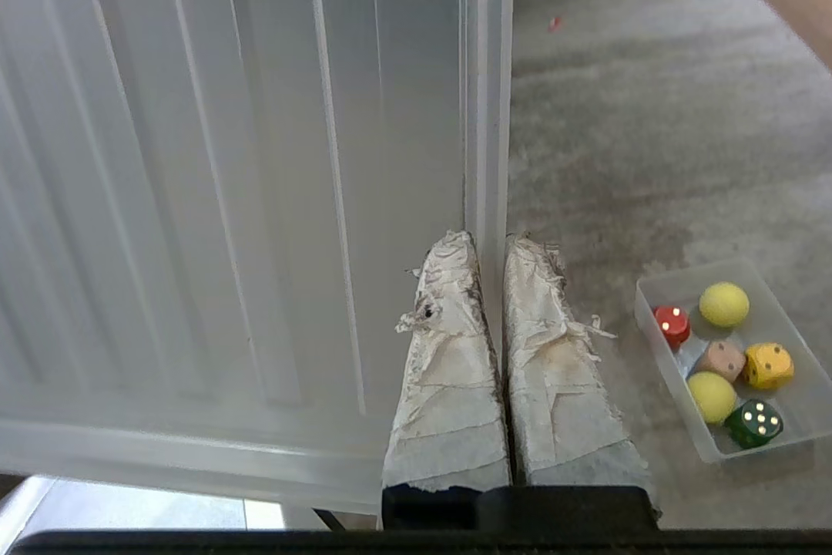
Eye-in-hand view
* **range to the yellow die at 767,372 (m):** 0.665
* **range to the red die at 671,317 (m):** 0.717
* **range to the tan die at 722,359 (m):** 0.678
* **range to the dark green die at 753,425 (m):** 0.630
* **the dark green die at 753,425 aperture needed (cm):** 6.4
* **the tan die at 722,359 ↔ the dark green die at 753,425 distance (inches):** 3.6
